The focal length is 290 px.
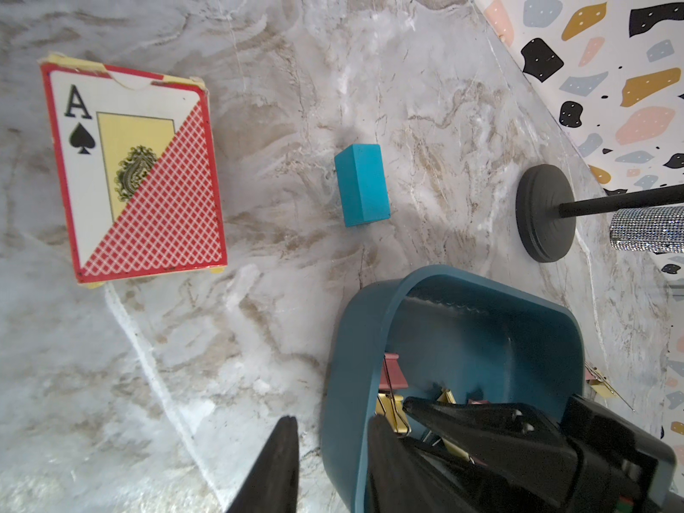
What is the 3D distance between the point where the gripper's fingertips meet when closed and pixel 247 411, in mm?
106

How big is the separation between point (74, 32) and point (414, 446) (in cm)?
27.7

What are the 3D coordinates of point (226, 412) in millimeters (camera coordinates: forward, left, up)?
(168, 70, -88)

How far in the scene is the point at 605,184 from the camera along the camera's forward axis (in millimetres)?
520

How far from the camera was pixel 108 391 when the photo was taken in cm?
14.1

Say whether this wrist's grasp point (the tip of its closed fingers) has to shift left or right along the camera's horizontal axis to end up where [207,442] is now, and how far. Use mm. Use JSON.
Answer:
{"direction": "left", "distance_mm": 76}

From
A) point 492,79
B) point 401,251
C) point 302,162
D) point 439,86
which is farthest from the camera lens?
point 492,79

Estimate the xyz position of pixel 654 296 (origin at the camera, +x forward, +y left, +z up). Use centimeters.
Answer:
(59.0, -62.4, -7.5)

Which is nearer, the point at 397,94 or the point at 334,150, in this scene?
the point at 334,150

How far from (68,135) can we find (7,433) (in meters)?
0.127

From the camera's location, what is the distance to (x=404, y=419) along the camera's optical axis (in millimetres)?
215

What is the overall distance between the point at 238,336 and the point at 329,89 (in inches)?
7.03

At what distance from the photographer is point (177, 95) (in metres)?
0.148

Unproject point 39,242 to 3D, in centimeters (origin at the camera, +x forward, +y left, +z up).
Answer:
(13.2, 14.3, 0.6)

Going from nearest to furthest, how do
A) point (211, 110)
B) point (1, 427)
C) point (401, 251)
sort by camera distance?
point (1, 427) < point (211, 110) < point (401, 251)

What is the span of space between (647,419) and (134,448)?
0.802 metres

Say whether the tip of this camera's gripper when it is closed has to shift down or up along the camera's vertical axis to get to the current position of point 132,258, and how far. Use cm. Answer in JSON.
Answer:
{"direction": "up", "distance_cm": 5.3}

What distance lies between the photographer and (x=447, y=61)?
0.297 meters

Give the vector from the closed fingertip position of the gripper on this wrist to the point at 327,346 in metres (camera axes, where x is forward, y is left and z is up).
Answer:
(0.113, 0.008, -0.008)

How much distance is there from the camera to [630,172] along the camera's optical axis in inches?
19.09

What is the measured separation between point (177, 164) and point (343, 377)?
146 millimetres

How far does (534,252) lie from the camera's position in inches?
13.58

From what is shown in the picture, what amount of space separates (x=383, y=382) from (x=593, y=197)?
483 millimetres

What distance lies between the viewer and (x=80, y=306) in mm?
138

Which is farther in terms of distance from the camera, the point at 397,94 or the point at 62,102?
the point at 397,94

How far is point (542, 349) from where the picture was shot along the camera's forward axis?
0.279 meters

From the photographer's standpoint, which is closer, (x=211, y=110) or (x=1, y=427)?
(x=1, y=427)
